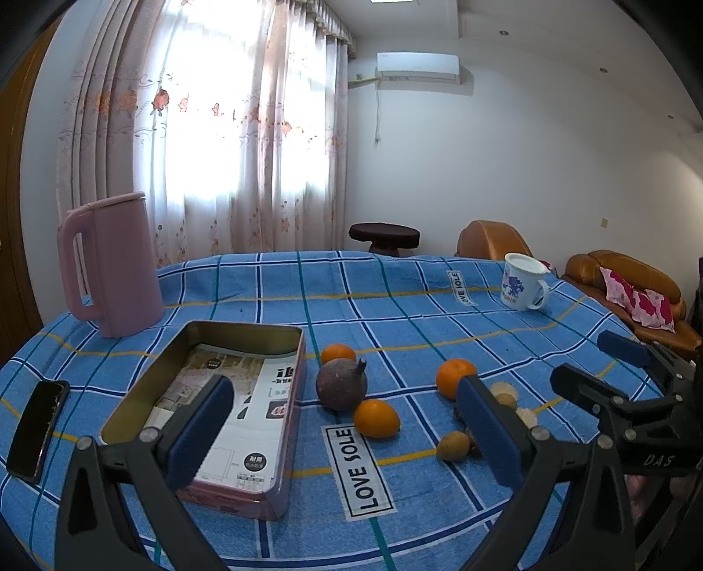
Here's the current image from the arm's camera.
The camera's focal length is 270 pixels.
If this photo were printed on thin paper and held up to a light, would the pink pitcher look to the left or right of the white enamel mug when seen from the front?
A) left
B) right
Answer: A) left
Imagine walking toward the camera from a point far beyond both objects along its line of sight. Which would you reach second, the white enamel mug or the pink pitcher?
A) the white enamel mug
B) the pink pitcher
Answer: B) the pink pitcher
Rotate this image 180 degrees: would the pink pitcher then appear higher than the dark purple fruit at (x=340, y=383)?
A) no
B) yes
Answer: A) no
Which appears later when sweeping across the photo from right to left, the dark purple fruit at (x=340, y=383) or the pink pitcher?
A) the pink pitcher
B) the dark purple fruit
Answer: A) the pink pitcher
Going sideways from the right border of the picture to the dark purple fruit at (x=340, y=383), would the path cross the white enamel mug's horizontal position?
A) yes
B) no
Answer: A) yes
